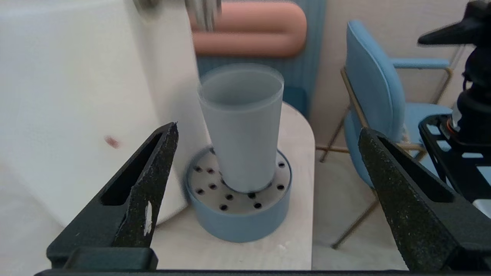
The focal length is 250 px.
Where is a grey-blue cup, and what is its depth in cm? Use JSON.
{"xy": [241, 90], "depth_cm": 27.6}
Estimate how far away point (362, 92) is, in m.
0.781
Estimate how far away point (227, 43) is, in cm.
106.3
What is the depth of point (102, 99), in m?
0.203
